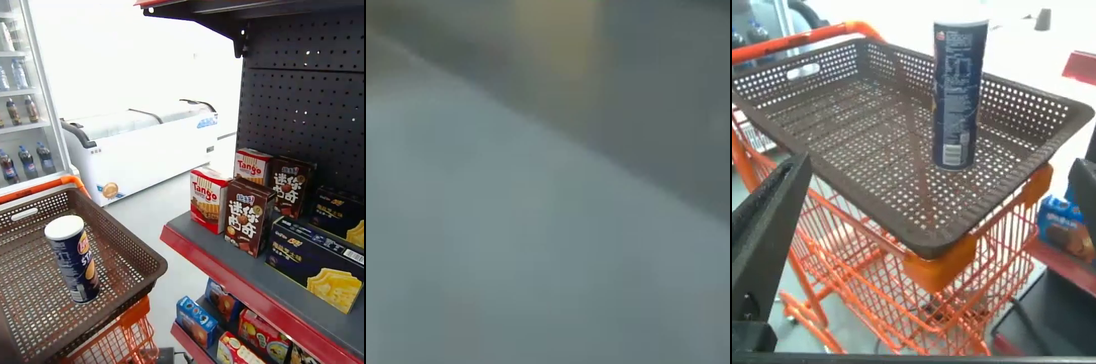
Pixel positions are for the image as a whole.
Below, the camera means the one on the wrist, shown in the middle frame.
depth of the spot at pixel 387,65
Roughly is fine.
358 mm
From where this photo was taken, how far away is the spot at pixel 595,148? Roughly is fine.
312 mm
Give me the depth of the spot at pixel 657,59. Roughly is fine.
371 mm
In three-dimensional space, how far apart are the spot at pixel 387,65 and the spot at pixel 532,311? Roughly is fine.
170 mm
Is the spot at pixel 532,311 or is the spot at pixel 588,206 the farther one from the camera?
The spot at pixel 588,206
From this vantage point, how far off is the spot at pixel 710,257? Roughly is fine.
266 mm
